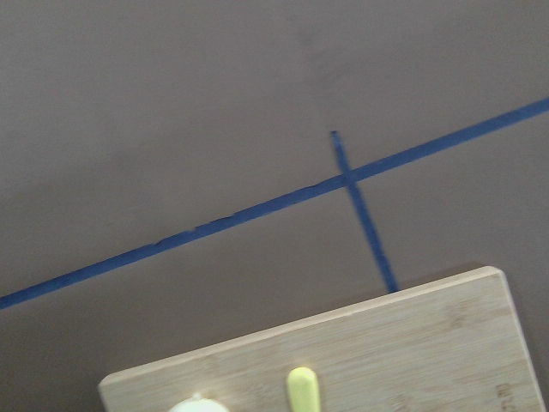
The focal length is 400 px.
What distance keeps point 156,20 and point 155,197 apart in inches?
5.52

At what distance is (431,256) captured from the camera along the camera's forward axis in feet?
1.034

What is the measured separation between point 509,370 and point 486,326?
0.039 metres

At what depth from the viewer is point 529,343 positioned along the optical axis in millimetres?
314

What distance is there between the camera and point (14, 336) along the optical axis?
336mm

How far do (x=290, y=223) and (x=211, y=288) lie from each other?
8.3 centimetres

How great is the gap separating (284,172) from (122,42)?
0.165 metres

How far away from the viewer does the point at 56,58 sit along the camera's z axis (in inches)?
12.60

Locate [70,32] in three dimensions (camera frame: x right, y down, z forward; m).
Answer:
(-0.163, -0.141, 0.318)

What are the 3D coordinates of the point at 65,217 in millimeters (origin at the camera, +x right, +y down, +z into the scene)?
(-172, 8, 327)

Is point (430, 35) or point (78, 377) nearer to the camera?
point (430, 35)

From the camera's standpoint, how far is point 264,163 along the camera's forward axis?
31.7 centimetres

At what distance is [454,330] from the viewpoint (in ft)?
1.015

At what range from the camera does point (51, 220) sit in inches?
12.91

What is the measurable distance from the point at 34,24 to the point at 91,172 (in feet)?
0.418

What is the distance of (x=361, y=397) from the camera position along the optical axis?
1.036 feet

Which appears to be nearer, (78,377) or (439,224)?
(439,224)

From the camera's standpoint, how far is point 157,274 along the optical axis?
326 mm

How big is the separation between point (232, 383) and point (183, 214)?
13.8cm

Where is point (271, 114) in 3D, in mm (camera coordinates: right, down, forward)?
(-3, -74, 314)
